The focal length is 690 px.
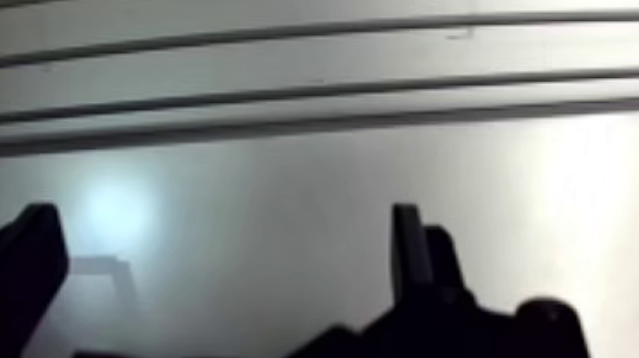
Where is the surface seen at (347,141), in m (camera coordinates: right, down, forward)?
(0.023, -0.030, 0.548)

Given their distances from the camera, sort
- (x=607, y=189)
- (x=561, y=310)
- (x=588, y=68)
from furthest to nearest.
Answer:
1. (x=607, y=189)
2. (x=588, y=68)
3. (x=561, y=310)

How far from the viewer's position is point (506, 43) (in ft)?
1.71

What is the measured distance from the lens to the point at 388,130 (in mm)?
544

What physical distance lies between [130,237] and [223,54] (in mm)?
186

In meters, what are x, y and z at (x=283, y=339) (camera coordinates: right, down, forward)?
(-0.034, 0.152, 0.638)

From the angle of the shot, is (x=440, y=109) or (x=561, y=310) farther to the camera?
(x=440, y=109)

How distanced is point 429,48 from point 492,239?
18.3 centimetres

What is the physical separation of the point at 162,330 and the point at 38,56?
28.0 cm

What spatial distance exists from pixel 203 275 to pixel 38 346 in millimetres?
211

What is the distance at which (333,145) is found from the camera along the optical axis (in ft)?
1.80

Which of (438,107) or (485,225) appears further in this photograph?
(485,225)

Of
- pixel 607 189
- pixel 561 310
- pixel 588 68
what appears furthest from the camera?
pixel 607 189

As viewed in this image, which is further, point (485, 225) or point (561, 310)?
point (485, 225)

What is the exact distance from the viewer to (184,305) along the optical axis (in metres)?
0.62

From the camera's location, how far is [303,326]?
0.63 metres

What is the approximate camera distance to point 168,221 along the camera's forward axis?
1.904 feet

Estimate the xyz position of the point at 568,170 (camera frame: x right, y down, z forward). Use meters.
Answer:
(0.214, -0.006, 0.561)

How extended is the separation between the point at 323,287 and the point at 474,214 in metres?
0.15

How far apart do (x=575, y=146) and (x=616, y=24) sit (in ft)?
0.36

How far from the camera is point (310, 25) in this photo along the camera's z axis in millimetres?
517

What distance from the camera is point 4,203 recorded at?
57.0 cm

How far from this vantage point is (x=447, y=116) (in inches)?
21.42
